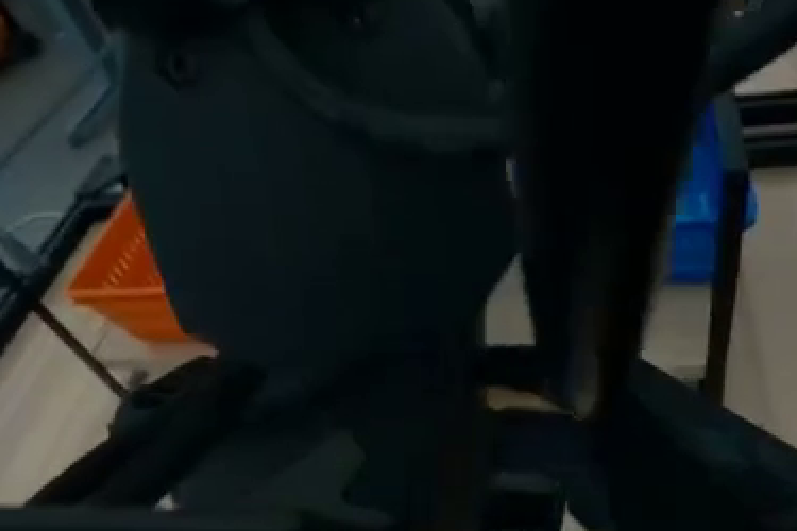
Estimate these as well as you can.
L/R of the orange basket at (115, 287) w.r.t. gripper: left
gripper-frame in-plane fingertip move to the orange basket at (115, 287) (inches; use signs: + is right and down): [-9, 4]
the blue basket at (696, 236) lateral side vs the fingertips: right
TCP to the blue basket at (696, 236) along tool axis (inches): 10
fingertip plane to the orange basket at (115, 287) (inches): 11
